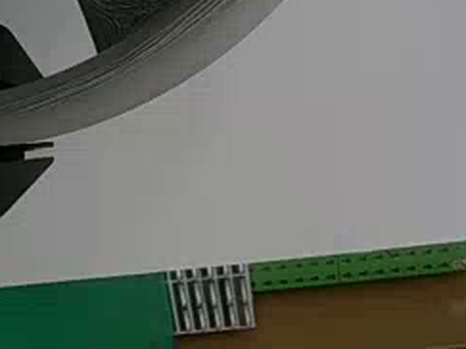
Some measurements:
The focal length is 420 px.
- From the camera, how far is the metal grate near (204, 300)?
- around 1.14 m
